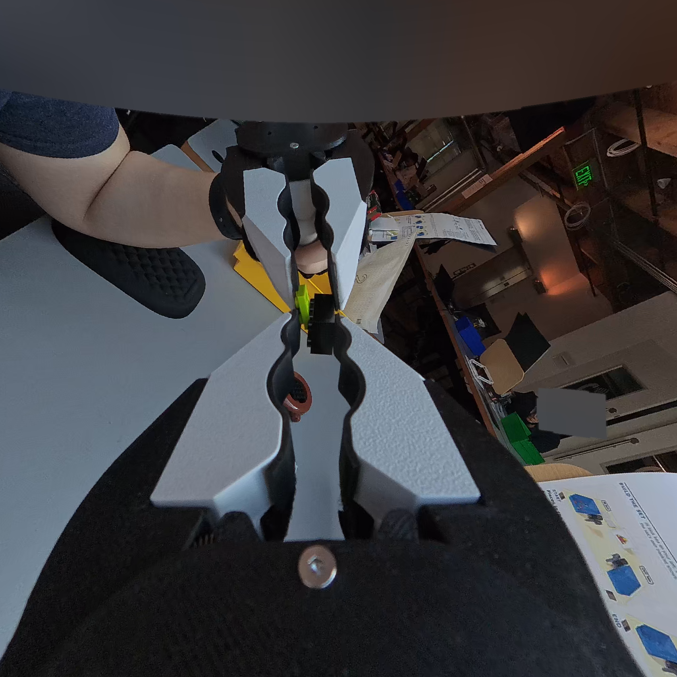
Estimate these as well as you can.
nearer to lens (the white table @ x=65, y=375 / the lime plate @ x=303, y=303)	lime plate
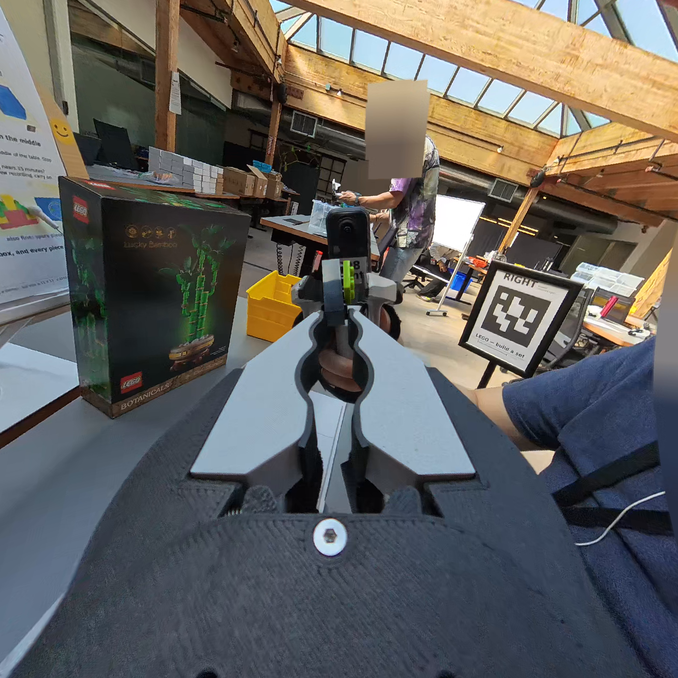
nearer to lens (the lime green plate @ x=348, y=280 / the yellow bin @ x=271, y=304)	lime green plate
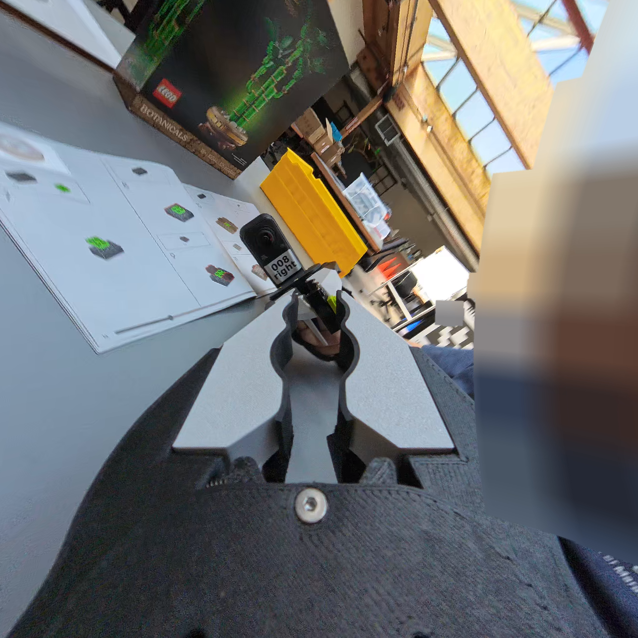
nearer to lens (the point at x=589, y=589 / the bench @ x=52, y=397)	bench @ x=52, y=397
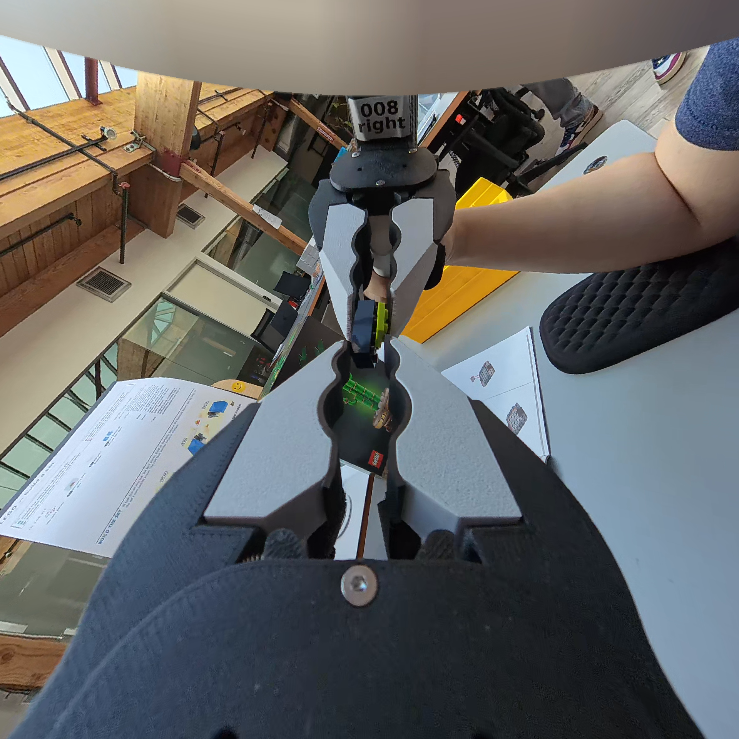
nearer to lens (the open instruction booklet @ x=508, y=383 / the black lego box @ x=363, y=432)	open instruction booklet
